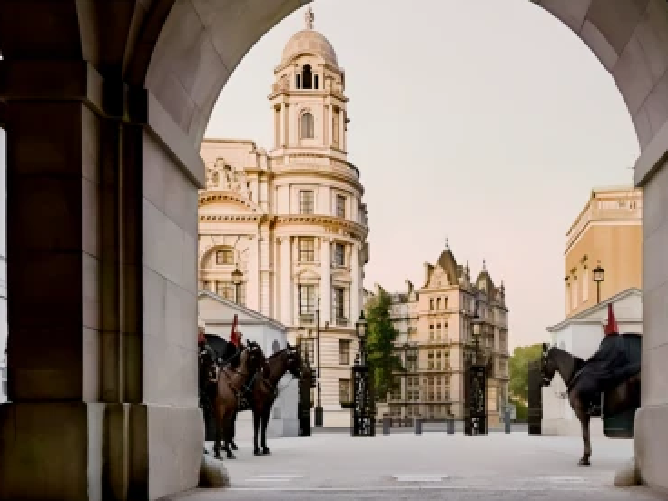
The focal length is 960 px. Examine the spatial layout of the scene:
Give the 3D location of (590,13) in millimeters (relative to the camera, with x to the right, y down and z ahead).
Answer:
(2861, -2645, 10444)

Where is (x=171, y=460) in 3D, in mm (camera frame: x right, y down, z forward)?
(-1570, 2040, 9689)

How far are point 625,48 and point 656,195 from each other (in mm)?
1651

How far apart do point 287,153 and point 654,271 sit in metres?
70.5

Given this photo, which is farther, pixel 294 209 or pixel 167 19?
pixel 294 209

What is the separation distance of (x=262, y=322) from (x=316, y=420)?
25.3m

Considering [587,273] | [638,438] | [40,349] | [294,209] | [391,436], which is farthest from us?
[294,209]

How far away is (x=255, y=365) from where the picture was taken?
18173 millimetres

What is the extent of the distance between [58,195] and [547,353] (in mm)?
11158

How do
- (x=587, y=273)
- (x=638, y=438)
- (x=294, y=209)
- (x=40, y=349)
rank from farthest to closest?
(x=294, y=209)
(x=587, y=273)
(x=638, y=438)
(x=40, y=349)

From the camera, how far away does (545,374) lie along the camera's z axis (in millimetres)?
17926

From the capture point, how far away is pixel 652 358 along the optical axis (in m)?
10.2

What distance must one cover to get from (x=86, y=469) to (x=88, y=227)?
2042 millimetres

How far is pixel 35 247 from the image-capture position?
28.0 feet

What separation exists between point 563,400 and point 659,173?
71.1 ft

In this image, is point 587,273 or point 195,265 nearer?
point 195,265

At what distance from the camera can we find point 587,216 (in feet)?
170

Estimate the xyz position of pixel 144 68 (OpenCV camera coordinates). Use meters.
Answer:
(-1.74, -1.69, 9.02)

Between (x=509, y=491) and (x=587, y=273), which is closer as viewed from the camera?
(x=509, y=491)

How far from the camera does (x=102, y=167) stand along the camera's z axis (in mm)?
8929

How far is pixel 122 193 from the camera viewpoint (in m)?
8.94

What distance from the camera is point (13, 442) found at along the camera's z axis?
842 centimetres

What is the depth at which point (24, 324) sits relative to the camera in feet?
27.7
